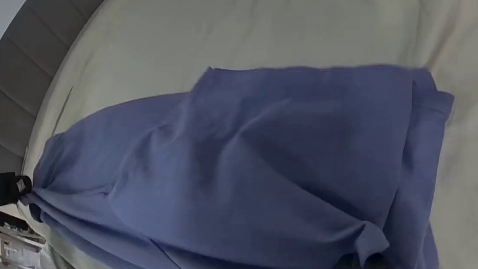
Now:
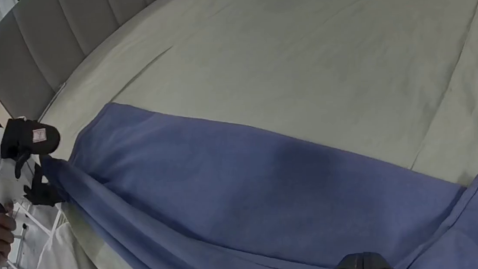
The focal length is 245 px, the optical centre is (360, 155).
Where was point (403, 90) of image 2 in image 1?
[197, 26]
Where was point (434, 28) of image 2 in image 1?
out of view
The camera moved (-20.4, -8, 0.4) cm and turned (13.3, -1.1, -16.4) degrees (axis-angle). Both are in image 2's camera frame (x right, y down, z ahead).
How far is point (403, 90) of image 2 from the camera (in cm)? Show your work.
Same point in image 1: (197, 26)
Lens distortion: too large to triangulate
Estimated depth ~ 27.4 cm
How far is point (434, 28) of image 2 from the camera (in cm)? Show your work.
Same point in image 1: out of view, so can't triangulate
Estimated depth ~ 36.9 cm
